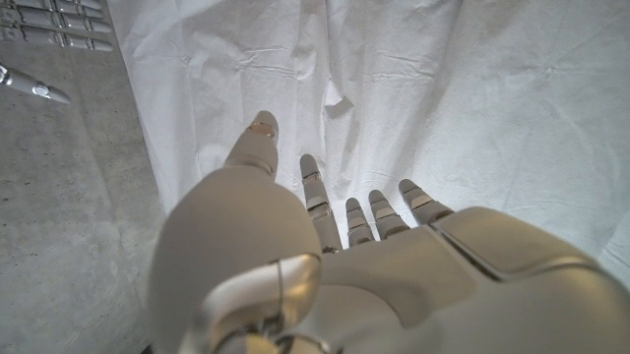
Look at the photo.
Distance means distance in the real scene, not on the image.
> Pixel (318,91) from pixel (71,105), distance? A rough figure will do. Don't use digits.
seventy-six centimetres
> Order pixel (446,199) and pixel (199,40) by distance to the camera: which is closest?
pixel (446,199)
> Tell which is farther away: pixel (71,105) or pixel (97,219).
pixel (97,219)
